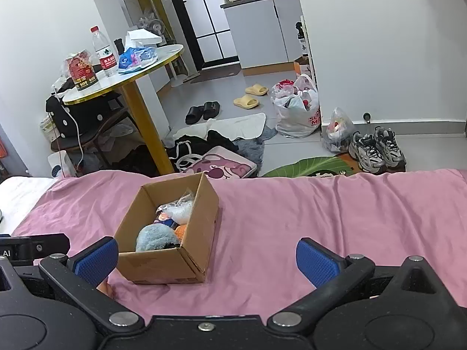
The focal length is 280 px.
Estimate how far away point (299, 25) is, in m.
1.438
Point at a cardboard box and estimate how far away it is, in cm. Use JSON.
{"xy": [186, 263], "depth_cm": 40.9}
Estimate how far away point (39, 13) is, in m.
1.277
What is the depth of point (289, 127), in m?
1.511
